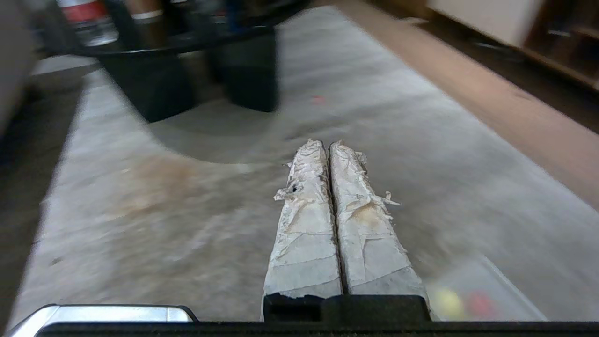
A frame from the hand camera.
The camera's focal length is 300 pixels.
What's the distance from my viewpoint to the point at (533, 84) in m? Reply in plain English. That's 1.3 m.
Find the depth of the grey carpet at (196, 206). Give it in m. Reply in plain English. Roughly 0.9 m.
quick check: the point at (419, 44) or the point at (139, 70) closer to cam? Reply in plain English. The nearer one is the point at (139, 70).
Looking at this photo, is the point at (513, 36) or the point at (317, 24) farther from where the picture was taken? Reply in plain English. The more distant is the point at (317, 24).
